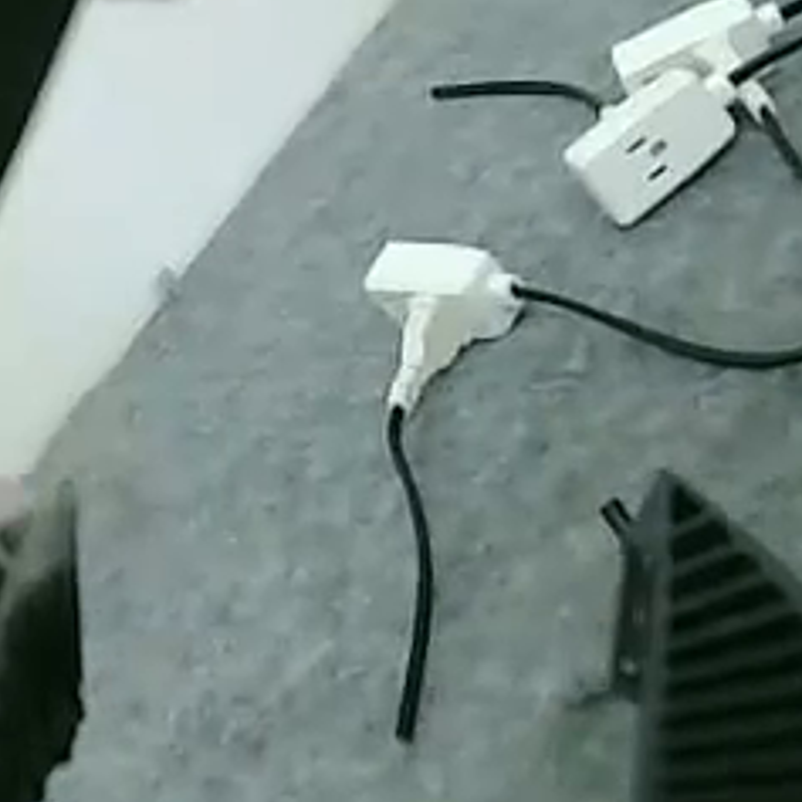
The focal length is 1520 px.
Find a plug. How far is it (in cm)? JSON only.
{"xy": [651, 140], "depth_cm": 49.1}
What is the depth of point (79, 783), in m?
0.46
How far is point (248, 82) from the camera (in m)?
0.70
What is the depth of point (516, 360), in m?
0.48
